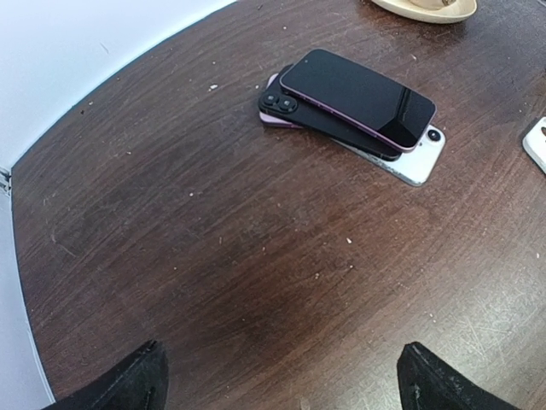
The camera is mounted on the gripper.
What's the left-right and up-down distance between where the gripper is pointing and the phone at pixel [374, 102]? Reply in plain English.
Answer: For the TCP to aim directly at the phone at pixel [374, 102], the required in-plane correction is 8.3 cm right and 8.0 cm up.
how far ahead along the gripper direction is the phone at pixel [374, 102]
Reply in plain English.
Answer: In the gripper's forward direction, the gap from the tips to the phone at pixel [374, 102] measures 20.1 cm.
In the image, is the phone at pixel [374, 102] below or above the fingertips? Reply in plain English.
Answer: The phone at pixel [374, 102] appears above the fingertips in the image.
